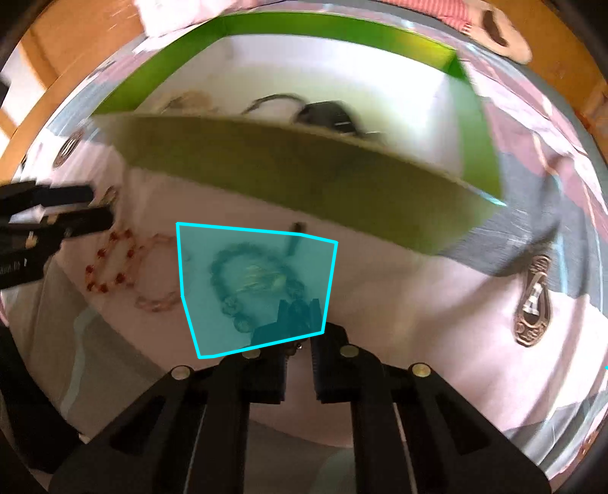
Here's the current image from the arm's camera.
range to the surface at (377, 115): 18cm
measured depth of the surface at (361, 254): 14cm
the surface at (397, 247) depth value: 14cm
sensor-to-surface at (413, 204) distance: 10cm
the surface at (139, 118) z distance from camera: 10cm
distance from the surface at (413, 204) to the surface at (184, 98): 20cm
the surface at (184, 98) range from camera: 16cm
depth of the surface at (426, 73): 17cm
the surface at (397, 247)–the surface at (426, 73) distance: 20cm
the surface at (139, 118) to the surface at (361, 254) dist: 16cm
